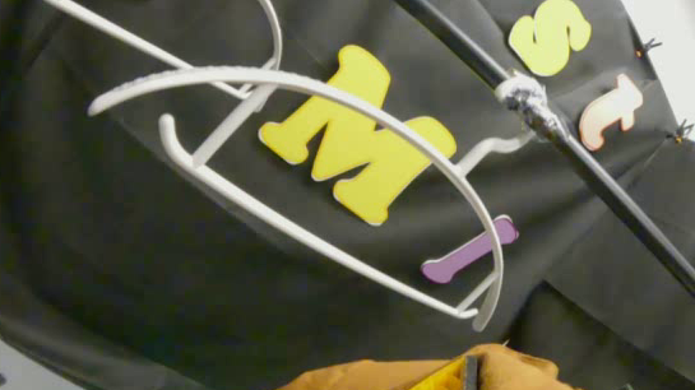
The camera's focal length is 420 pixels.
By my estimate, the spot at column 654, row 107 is 0.87 m from the camera.
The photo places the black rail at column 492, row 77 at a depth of 0.24 m.
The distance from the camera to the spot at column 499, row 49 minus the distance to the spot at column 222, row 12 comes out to 0.12 m.
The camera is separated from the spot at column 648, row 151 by 0.91 m.
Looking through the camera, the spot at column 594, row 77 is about 0.81 m away.
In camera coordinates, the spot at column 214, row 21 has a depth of 0.64 m.
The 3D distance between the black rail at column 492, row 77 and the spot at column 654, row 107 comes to 1.00 m.
